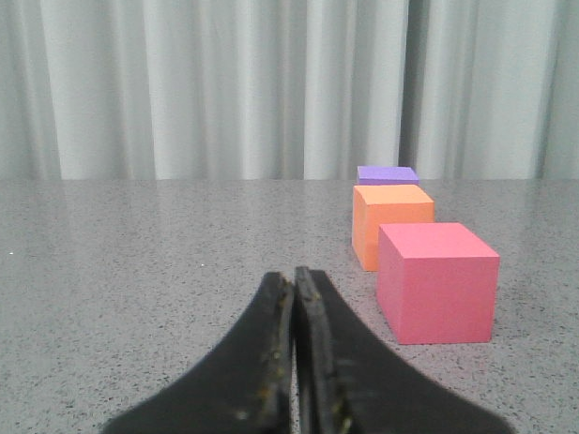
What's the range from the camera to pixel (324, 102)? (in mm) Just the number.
677
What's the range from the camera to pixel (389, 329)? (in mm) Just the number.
317
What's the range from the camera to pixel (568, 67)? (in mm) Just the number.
686
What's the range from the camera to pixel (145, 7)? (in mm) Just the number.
636
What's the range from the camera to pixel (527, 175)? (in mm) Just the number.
705
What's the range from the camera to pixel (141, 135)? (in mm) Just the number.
724
